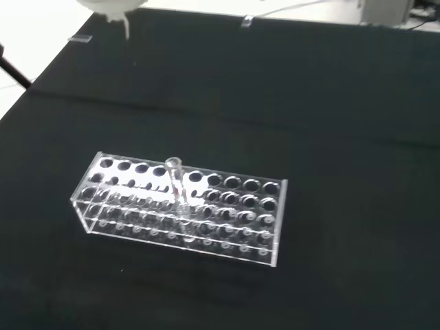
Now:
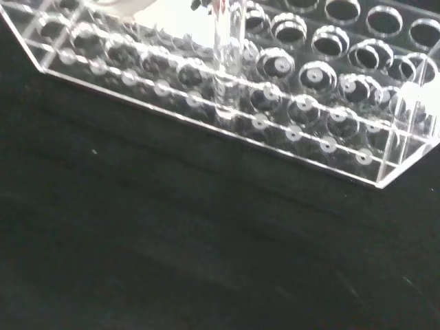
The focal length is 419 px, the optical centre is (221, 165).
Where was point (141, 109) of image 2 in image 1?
[143, 244]
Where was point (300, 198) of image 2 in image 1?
[232, 277]
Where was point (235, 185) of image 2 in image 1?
[197, 276]
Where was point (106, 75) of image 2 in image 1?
[124, 228]
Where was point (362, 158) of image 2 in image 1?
[263, 252]
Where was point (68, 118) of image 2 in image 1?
[105, 254]
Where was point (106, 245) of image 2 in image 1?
[131, 316]
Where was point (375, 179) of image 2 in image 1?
[270, 262]
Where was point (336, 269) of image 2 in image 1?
[254, 311]
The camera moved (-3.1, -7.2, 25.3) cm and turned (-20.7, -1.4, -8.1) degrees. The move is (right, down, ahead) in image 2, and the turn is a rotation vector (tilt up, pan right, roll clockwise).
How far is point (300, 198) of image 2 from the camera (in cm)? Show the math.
Same point in image 1: (232, 277)
Lens distortion: small
Corrected for the turn = (232, 277) rotated by (20.7, 1.4, 8.1) degrees = (237, 125)
Shift in y = 125 - 198 = -73 px
Pixels from centre = 125 - 165 = -40 px
Depth = (focal length × move down - pixels from centre × move ahead) / shift = (419 × (-7.2) - (-40) × 25.3) / (-73) = (-3016.8 - (-1012)) / (-73) = -2004.8 / (-73) = 27.5 cm
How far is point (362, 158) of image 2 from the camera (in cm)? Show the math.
Same point in image 1: (263, 252)
Lens distortion: small
Corrected for the turn = (263, 252) rotated by (20.7, 1.4, 8.1) degrees = (271, 105)
Shift in x = 271 - 362 = -91 px
Pixels from centre = 271 - 221 = 50 px
Depth = (focal length × move right - pixels from centre × move ahead) / shift = (419 × (-3.1) - 50 × 25.3) / (-91) = (-1298.9 - 1265) / (-91) = -2563.9 / (-91) = 28.2 cm
